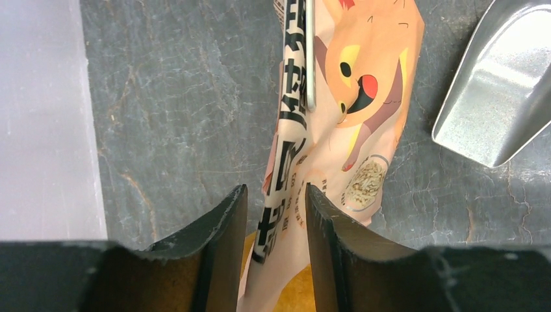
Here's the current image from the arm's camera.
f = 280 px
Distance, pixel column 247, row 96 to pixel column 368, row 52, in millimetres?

175 mm

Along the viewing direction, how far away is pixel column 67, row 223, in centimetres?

44.3 cm

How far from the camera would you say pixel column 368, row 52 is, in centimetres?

17.9 cm

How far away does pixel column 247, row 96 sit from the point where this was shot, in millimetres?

327 mm

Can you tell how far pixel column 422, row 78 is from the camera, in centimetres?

25.1 cm

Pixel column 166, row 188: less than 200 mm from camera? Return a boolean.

false

